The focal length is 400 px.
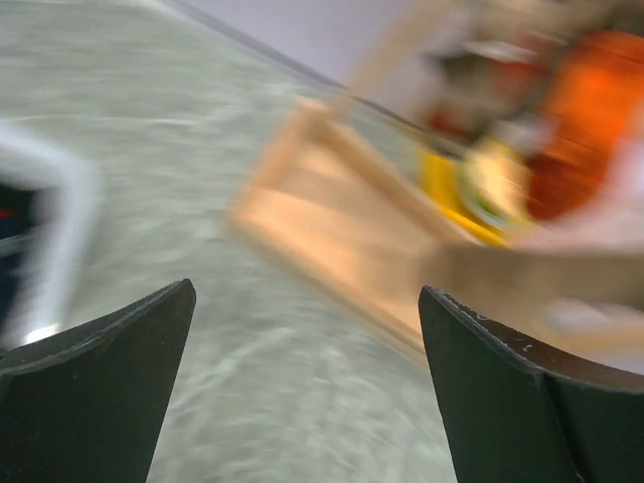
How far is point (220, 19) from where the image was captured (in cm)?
58.4

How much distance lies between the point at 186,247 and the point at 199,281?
0.137 feet

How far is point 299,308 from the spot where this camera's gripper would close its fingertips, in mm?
353

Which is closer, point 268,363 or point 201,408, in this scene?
point 201,408

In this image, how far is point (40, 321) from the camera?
10.50 inches

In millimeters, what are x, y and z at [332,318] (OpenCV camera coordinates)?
(16, 98, 519)

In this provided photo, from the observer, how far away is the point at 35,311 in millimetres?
285

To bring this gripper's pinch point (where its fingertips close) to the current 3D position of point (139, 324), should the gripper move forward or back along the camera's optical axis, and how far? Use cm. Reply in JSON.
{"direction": "back", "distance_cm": 4.4}

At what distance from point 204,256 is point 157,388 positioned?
0.346 meters

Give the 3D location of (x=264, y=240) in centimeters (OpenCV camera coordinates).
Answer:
(-6.5, -0.4, 45.7)

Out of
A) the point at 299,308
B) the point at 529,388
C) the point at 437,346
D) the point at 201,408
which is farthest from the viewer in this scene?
the point at 299,308

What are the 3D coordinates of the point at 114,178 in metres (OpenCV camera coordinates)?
(-0.224, -0.071, 0.425)

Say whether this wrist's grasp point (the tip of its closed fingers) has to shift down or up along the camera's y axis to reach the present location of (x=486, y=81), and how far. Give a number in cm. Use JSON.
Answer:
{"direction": "up", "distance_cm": 15.2}

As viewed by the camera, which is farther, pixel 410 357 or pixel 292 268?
pixel 410 357

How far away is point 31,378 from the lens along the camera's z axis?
67 millimetres

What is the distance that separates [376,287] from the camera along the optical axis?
571 millimetres

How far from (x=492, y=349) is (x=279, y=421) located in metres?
0.402

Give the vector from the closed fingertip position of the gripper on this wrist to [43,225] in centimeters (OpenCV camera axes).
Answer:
(-22.1, -3.3, 16.9)

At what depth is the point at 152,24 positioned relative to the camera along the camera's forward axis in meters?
0.514

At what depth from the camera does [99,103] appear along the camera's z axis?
1.451ft

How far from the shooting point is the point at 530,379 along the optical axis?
7.0cm

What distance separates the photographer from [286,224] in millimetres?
520

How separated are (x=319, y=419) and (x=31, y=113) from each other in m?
0.457

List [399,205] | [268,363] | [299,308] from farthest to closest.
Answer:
[399,205], [299,308], [268,363]

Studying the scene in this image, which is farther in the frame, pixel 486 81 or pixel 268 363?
pixel 268 363

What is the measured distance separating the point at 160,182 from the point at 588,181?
41.1cm

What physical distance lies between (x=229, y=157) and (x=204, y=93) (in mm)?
97
